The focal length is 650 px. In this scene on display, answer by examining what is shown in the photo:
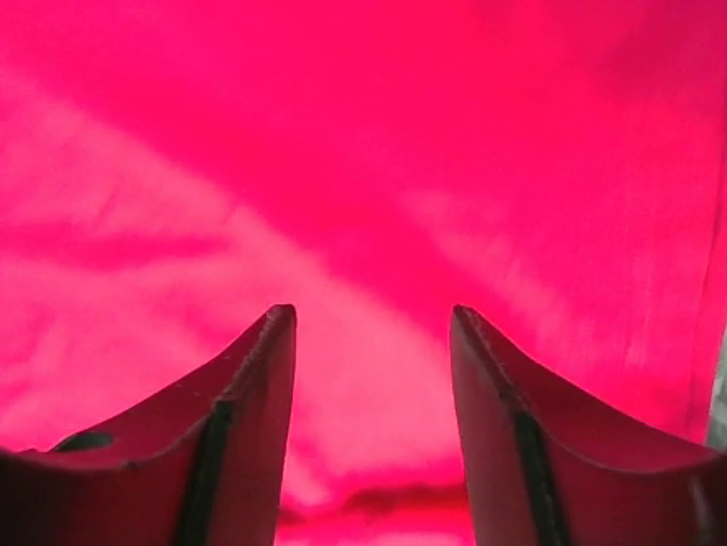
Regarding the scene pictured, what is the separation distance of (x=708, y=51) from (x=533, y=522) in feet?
0.394

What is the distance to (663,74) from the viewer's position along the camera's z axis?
147 mm

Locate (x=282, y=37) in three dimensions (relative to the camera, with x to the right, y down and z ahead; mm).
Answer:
(-21, -62, 166)

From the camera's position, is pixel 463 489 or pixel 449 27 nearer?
pixel 449 27

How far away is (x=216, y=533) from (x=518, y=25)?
4.96 inches

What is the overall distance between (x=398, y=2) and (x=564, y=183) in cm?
6.5

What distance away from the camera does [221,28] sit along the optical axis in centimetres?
16.8

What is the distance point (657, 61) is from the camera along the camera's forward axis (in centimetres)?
14.5

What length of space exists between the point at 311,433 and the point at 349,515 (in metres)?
0.049

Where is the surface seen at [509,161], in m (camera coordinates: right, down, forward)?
(0.040, -0.030, 0.173)

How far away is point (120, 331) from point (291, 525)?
132 millimetres

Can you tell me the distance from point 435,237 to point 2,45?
0.142 metres

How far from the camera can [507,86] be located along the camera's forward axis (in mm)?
159

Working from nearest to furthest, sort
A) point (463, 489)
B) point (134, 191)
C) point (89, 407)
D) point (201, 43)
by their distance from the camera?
point (201, 43) → point (134, 191) → point (463, 489) → point (89, 407)

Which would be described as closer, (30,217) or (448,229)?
(448,229)

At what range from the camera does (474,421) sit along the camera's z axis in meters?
0.109

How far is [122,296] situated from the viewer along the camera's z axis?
0.251 m

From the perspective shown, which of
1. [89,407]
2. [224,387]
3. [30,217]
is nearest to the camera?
[224,387]

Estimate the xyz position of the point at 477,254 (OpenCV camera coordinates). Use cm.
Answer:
(3.5, -0.6, 19.6)

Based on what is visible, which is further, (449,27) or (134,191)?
(134,191)

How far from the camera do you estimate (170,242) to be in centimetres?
22.5

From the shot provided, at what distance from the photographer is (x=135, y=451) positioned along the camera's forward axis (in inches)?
2.84

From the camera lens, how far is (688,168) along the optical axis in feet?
0.525
